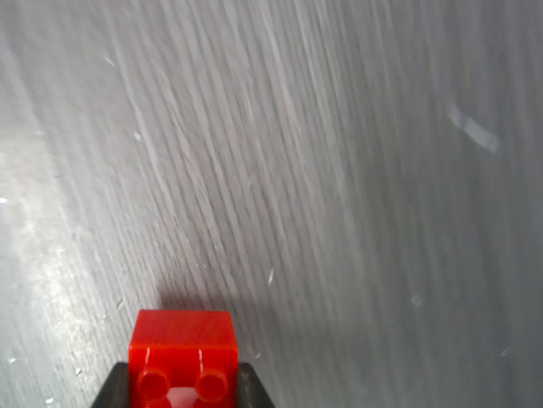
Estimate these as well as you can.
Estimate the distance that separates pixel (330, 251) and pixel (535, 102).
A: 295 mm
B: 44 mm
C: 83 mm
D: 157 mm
C: 83 mm
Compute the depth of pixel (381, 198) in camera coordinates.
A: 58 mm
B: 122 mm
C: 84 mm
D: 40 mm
B: 122 mm
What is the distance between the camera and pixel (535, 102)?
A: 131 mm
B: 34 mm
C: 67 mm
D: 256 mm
A: 131 mm
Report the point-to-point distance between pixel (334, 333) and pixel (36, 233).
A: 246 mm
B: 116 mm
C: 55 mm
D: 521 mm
B: 116 mm
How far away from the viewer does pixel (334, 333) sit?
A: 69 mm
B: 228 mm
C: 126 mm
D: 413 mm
C: 126 mm
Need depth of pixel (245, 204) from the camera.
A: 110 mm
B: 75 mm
A: 110 mm
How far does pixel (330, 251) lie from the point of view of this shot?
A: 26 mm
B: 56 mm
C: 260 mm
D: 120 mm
D: 120 mm
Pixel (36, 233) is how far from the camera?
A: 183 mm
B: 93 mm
B: 93 mm
